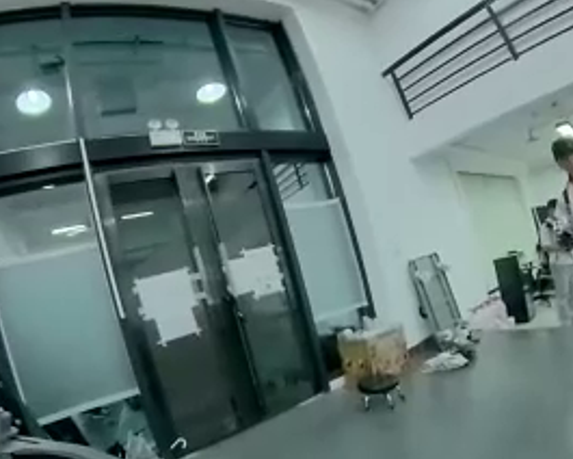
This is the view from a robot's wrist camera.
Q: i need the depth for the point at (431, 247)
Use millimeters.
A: It's about 4050 mm away.
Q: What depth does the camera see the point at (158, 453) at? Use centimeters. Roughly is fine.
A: The depth is 201 cm.
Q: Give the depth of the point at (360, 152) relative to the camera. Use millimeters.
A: I'd estimate 3762 mm.
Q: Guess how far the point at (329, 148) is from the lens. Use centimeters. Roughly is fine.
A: Maybe 384 cm.
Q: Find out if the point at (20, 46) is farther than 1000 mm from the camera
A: Yes
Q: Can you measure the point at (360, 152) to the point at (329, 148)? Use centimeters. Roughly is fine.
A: About 34 cm, straight-line.
